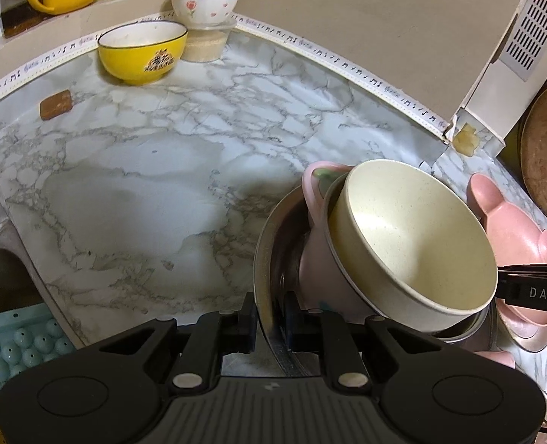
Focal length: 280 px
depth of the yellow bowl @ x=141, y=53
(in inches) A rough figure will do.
I'd say 11 inches.
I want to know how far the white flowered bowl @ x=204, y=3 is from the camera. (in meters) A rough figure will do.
I'd say 0.30 meters.
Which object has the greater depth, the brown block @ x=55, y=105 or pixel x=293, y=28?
Pixel x=293, y=28 is the farther one.
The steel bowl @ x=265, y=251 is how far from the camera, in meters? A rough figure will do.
0.14 meters.
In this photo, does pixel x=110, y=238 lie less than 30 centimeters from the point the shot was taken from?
Yes
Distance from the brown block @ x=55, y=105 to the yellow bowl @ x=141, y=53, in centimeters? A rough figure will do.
It's about 14 centimeters.
